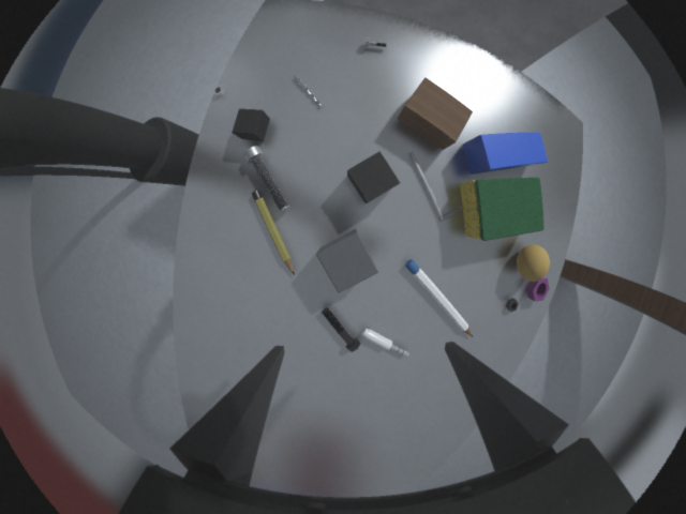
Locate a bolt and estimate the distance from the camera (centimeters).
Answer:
(341,330), 26.1 centimeters

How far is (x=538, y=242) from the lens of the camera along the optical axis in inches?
9.78

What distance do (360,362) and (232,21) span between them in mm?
1980

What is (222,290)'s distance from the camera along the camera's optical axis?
0.27 metres

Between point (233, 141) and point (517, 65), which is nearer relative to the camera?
point (233, 141)

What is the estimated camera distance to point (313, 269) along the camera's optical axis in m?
0.26

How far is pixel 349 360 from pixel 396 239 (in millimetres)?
160

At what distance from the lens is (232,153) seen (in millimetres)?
235

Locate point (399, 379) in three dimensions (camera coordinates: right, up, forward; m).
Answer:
(0.076, -0.167, 0.288)

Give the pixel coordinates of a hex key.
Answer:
[431,193]

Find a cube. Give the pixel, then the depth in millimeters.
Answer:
(346, 260), 213 millimeters

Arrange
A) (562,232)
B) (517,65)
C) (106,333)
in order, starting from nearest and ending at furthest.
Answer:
(562,232)
(517,65)
(106,333)

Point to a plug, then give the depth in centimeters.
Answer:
[382,342], 26.2 centimeters

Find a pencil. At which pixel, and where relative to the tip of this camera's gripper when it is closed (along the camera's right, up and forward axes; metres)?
(272,229), offset (-0.086, 0.076, 0.130)

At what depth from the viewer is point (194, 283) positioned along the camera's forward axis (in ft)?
0.87

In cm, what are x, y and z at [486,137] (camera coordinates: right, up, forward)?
(14.3, 12.0, 18.7)

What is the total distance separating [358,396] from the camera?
0.29 m

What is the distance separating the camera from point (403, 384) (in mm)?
290

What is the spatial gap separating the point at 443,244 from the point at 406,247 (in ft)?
0.14

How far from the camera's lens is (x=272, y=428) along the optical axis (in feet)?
1.03

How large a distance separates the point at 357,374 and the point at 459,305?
6.19 inches

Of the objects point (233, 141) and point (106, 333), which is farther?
point (106, 333)
